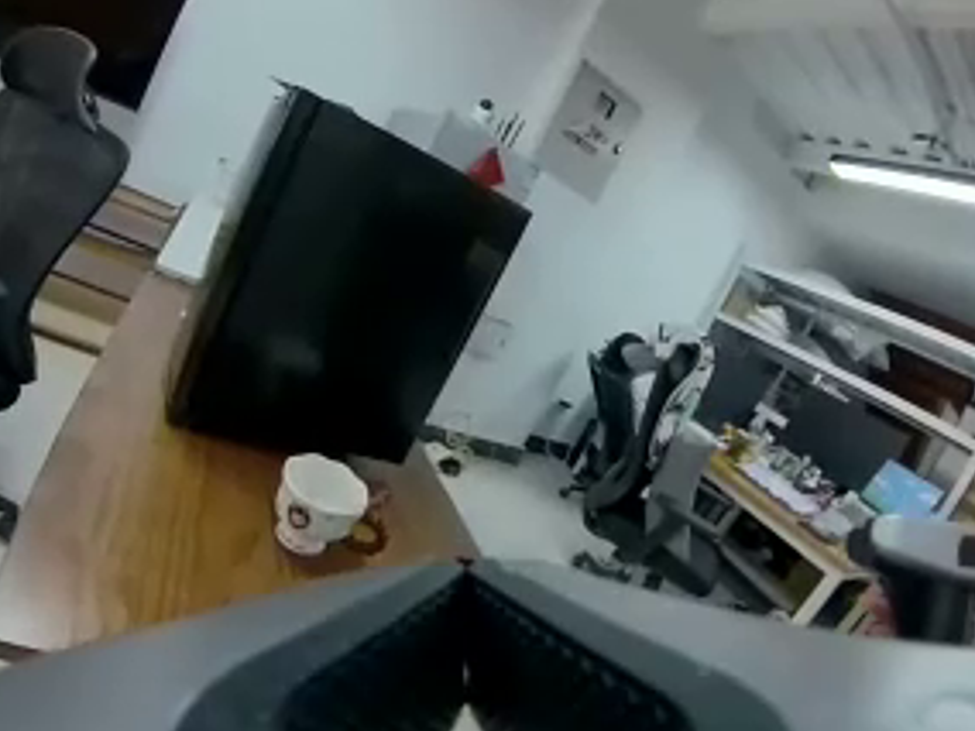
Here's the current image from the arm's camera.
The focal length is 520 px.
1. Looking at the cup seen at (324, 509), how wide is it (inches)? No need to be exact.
4 inches.
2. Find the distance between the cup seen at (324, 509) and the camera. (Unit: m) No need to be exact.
0.53 metres.
